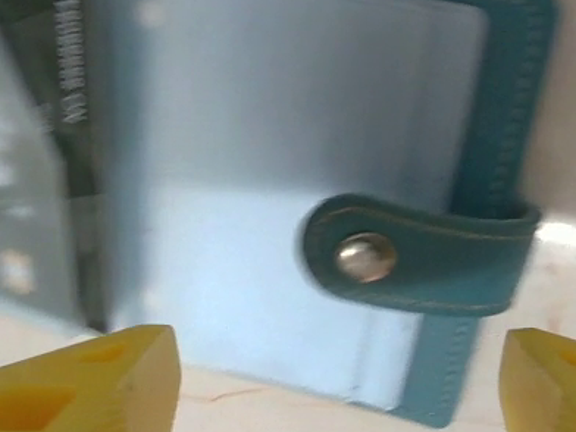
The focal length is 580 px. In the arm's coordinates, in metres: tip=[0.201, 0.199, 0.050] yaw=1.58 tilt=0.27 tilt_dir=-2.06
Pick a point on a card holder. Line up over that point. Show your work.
Card holder: at (313, 119)
Going straight down, the gripper lands at: (361, 298)
Error right in the image ≈ -0.015 m
Error up in the image ≈ 0.028 m
Image right, in the arm's axes = (cos(yaw), sin(yaw)) = (cos(1.58), sin(1.58)) = (-0.009, 1.000)
Image up, in the arm's axes = (-sin(yaw), cos(yaw)) = (-1.000, -0.009)
Move = error right * image right + error up * image up = -0.015 * (-0.009, 1.000) + 0.028 * (-1.000, -0.009) = (-0.028, -0.015) m
New position = tip + move = (0.201, 0.199) + (-0.028, -0.015) = (0.173, 0.184) m
Length of the move = sqrt((-0.028)^2 + (-0.015)^2) = 0.032 m
Lined up before moving (within 0.02 m)? 0.032 >= 0.02, so no
